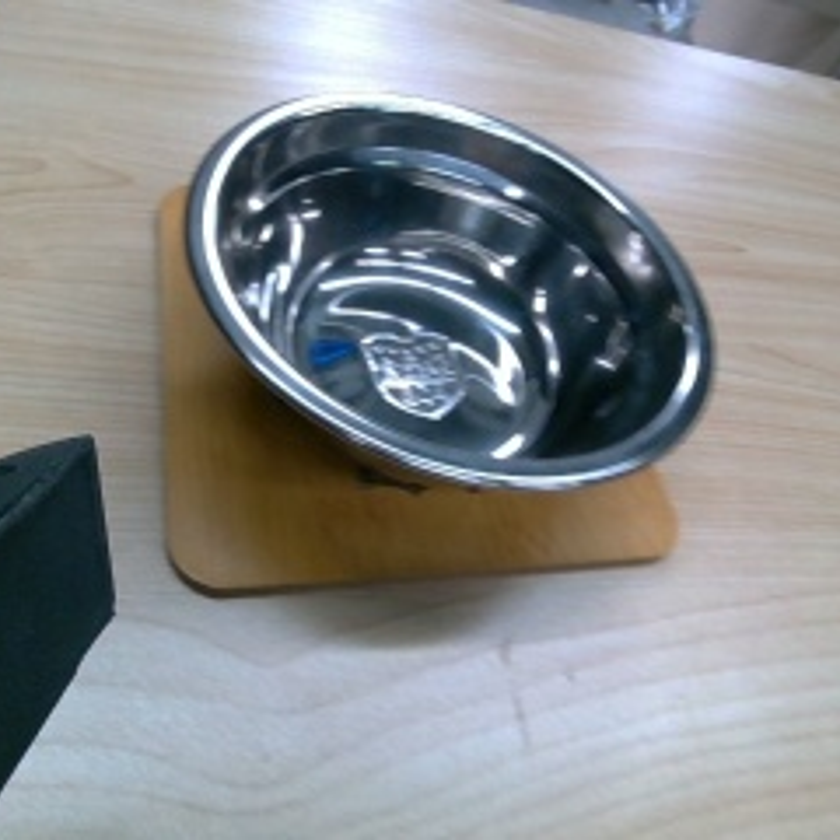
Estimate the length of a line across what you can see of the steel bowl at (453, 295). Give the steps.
Actual span ≈ 13.1 cm
Edges: (190, 207), (708, 380)
Span in the image = √((708 − 190)² + (380 − 207)²) = 546 px
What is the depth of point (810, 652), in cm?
21.1
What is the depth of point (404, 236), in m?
0.24
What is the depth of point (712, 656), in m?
0.20
